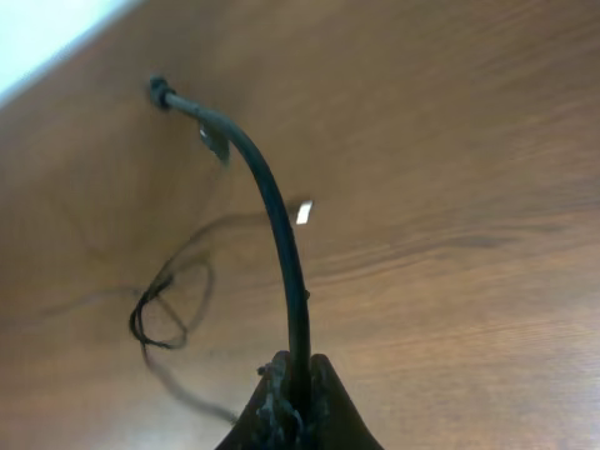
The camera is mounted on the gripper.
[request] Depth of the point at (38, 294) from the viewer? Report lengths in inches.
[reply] 25.2 inches.
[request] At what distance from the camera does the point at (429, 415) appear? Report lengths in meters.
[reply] 0.383 meters.
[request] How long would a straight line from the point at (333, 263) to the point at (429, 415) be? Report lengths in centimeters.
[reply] 17.2 centimeters.
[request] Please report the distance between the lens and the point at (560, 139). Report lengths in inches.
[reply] 13.0 inches.
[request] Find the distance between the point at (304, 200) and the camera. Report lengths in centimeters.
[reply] 43.5 centimeters.
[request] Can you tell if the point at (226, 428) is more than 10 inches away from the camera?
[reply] Yes.
